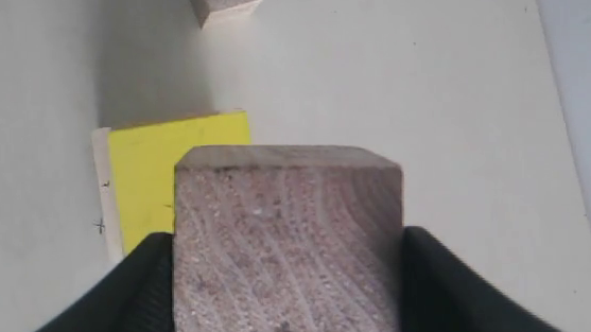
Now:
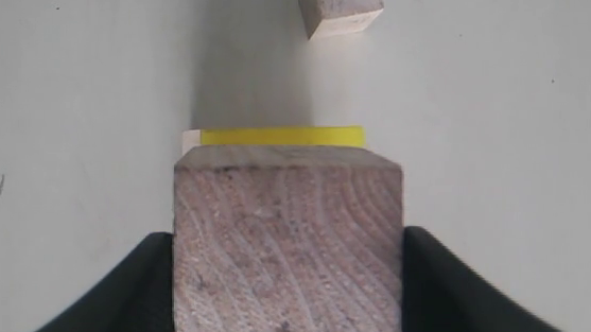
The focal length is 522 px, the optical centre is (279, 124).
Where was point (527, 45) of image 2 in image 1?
[390, 17]
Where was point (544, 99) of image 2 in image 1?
[407, 62]
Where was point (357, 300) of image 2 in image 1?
moved
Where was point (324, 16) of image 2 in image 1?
[211, 9]
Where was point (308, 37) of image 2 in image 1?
[200, 26]
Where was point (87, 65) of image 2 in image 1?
out of view
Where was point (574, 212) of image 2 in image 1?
[438, 155]
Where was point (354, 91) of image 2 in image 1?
[247, 72]
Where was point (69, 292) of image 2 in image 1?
[0, 288]
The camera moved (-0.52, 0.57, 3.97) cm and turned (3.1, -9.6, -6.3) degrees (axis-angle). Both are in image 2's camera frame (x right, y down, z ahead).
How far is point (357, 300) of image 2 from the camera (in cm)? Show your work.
Match in image 1: it moved, so can't triangulate
Depth by eye ≈ 10.3 cm
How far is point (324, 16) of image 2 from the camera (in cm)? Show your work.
Match in image 1: (211, 9)
Lens distortion: small
Without the rotation = (211, 9) rotated by (-3.1, 9.6, 6.3) degrees = (310, 37)
Disparity in y = 37 - 16 = 21 px
Pixels from centre = 37 - 124 = -87 px
Depth = (focal length * move down - pixels from centre * move ahead) / disparity = (522 * 0.57 - (-87) * 3.97) / 21 = (297.54 - (-345.39)) / 21 = 642.93 / 21 = 30.6 cm
